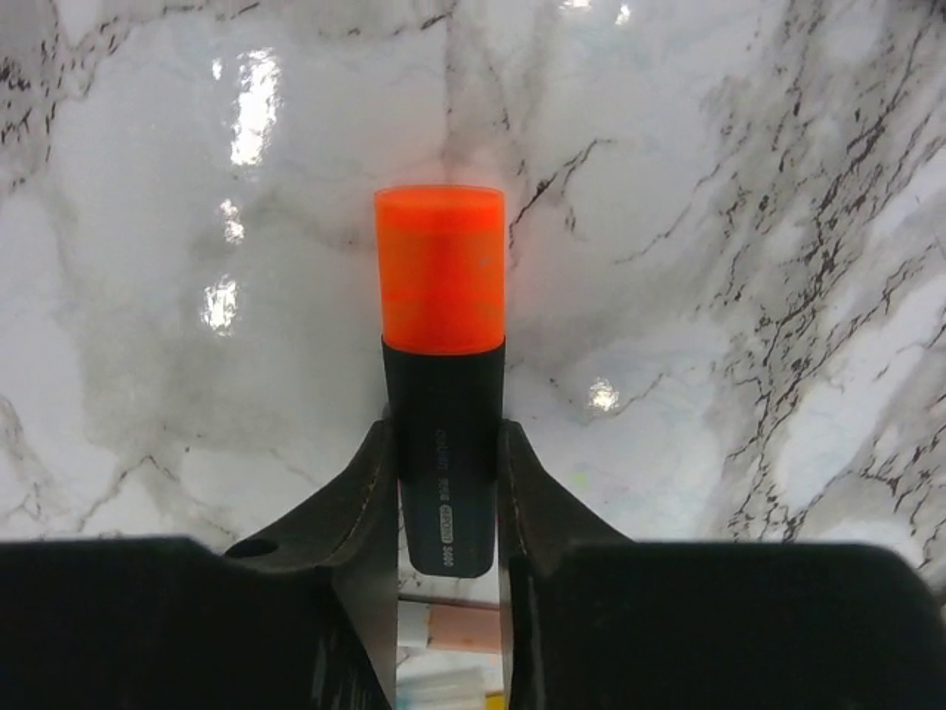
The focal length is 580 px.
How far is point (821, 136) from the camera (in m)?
0.121
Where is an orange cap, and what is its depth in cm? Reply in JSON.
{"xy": [441, 232], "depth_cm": 10.7}
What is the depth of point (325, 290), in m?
0.133
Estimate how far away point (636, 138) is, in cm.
12.0
